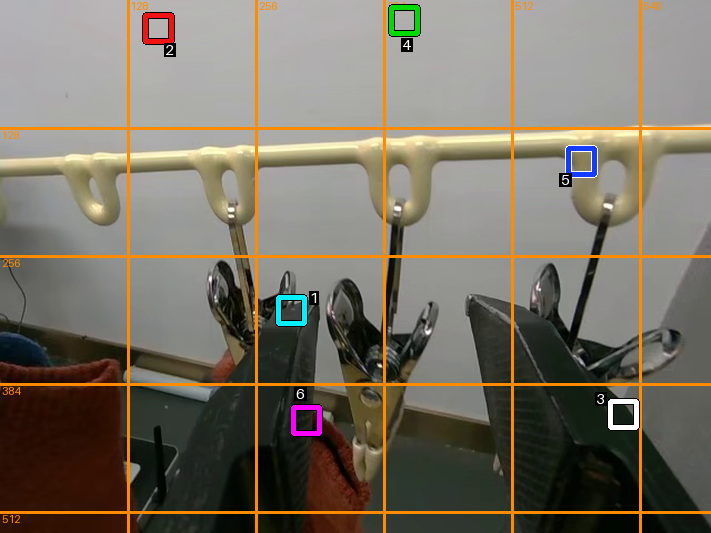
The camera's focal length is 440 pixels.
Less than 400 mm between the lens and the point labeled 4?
no
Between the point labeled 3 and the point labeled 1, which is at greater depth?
the point labeled 1
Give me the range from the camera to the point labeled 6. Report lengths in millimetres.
77 mm
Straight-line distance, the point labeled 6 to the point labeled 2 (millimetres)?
890 mm
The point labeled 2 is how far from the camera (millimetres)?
765 mm
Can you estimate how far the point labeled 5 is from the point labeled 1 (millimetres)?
90 mm
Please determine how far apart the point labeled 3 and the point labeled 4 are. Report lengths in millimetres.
752 mm
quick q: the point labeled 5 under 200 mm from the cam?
yes
